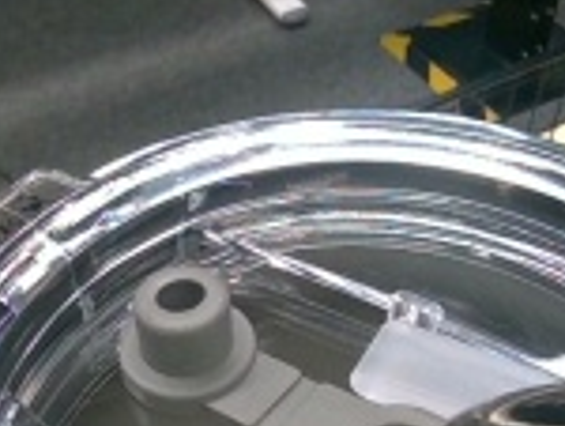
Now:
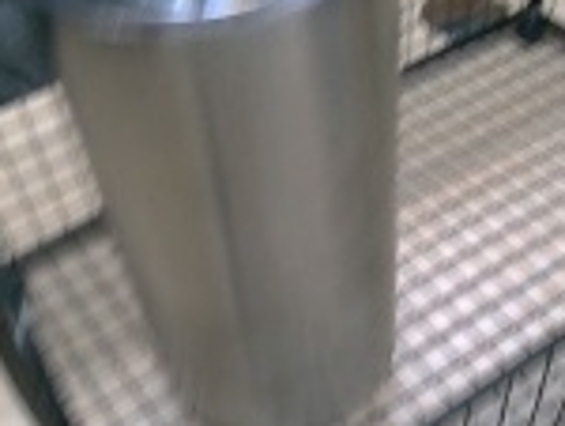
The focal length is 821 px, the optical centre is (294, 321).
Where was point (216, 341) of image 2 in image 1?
out of view
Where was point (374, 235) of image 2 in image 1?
out of view
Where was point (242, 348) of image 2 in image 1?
out of view
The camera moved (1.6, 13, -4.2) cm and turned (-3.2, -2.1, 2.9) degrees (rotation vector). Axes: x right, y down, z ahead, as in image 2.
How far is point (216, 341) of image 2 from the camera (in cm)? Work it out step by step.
Match in image 1: out of view, so can't triangulate
Depth by eye ≈ 23.7 cm
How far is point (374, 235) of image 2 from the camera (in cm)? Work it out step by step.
Match in image 1: out of view, so can't triangulate
Depth by eye ≈ 22.9 cm
